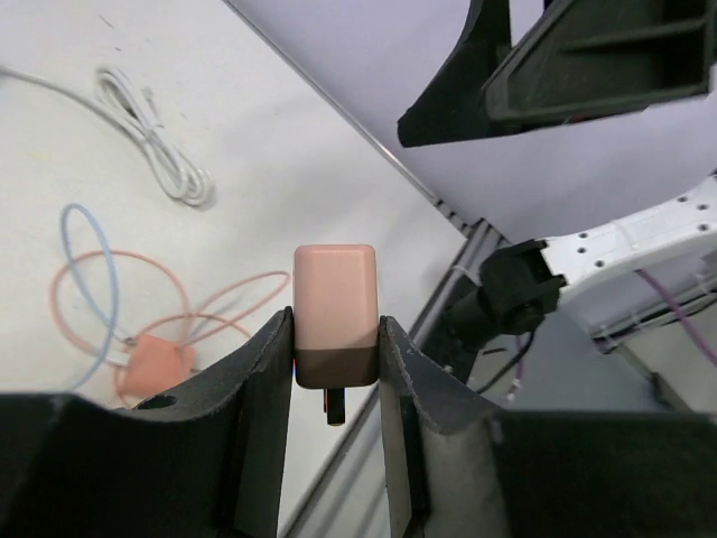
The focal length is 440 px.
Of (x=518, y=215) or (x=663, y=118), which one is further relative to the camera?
(x=518, y=215)

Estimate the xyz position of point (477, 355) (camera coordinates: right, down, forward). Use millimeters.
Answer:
(157, 109, 569)

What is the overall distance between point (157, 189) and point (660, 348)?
2.998 ft

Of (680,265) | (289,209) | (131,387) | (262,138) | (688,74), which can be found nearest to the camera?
(688,74)

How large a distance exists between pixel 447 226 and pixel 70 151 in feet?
1.70

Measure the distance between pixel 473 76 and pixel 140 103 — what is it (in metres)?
0.35

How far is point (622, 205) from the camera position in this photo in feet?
2.21

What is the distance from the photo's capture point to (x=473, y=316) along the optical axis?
518 mm

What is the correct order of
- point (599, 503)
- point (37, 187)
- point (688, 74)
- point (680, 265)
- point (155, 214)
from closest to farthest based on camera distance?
point (599, 503) → point (688, 74) → point (37, 187) → point (155, 214) → point (680, 265)

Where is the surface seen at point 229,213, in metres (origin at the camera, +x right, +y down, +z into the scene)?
(-0.138, -0.063, 0.473)

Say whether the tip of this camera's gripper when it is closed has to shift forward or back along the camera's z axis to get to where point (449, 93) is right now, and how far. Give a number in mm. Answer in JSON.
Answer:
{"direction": "forward", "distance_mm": 90}

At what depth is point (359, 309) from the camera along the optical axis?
0.13 metres

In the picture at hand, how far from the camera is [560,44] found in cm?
15.1

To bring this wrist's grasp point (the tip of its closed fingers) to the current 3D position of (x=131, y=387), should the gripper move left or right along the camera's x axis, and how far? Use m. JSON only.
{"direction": "left", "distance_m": 0.155}

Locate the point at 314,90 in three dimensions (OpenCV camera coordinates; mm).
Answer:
(-72, -305, 734)

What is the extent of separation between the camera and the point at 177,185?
435mm

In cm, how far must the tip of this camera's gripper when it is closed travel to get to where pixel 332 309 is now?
1.8

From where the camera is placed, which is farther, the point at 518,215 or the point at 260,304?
the point at 518,215

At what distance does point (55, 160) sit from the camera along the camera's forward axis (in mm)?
395

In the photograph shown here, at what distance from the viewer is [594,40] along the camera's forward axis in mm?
151

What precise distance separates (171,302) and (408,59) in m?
0.55

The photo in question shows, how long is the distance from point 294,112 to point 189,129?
18.7cm

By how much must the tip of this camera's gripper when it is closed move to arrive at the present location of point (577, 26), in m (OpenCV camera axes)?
(0.083, -0.103, 0.002)

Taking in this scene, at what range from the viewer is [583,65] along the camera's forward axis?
155 millimetres

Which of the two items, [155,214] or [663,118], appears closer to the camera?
[155,214]

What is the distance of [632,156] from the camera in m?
0.63

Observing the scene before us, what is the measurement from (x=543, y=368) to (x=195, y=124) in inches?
22.62
